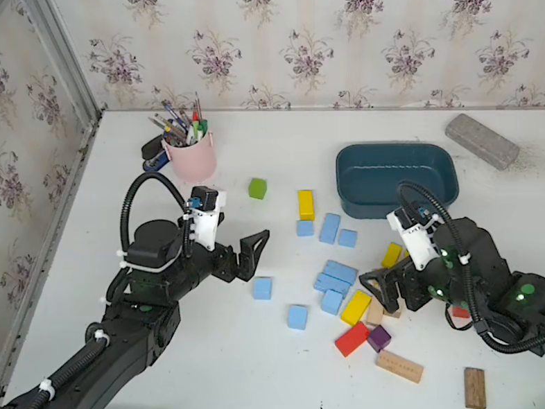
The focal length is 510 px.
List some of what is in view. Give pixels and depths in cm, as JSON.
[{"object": "purple cube block", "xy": [379, 337], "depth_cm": 85.7}, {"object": "dark wood block", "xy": [473, 377], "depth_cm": 82.6}, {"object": "pink pen cup", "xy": [195, 163], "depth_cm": 103.3}, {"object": "grey stone brick", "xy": [482, 140], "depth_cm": 113.7}, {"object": "yellow upright block", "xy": [305, 199], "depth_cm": 103.4}, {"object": "red rectangular block", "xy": [347, 343], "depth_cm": 87.0}]
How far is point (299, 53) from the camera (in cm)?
115.4
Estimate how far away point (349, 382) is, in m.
0.832
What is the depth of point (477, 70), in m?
1.199
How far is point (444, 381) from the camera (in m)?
0.831
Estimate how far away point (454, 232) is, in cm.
58.5
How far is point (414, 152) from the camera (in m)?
1.078
